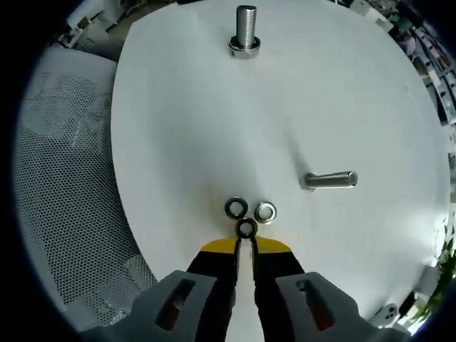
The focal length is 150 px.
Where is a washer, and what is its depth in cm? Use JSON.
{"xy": [261, 206], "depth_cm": 12.1}
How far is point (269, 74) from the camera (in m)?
0.134
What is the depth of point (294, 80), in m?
0.134
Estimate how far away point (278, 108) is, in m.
0.130
